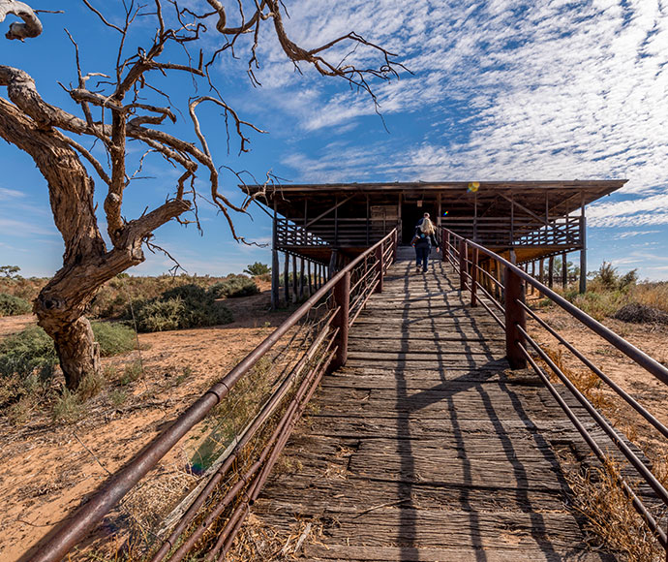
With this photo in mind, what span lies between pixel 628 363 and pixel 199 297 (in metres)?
15.3

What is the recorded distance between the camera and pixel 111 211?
6.14m

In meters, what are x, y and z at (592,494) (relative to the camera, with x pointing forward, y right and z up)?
(2.05, 1.54, -1.27)

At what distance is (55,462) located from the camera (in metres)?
4.41

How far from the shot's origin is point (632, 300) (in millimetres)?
12430

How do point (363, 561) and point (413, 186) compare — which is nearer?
point (363, 561)

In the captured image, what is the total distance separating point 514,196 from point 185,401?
17305 millimetres

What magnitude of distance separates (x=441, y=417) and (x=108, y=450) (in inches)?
172

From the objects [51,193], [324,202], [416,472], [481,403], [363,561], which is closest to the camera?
[363,561]

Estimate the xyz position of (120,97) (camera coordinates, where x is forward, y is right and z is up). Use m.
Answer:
(6.29, -3.91, 3.36)

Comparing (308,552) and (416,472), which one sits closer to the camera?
(308,552)

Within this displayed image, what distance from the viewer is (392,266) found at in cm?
1216

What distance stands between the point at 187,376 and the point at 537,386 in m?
6.30

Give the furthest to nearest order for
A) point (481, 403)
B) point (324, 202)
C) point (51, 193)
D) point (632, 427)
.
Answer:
point (324, 202), point (51, 193), point (632, 427), point (481, 403)

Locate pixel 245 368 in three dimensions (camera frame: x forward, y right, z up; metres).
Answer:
(1.82, -0.47, -0.46)

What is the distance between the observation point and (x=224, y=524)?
1.88m

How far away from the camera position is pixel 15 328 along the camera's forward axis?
1242 centimetres

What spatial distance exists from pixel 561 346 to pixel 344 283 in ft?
23.6

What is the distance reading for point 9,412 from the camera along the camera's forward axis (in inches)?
226

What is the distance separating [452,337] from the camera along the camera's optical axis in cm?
475

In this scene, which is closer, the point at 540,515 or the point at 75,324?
the point at 540,515

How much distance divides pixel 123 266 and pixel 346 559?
20.0 feet

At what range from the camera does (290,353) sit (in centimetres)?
759
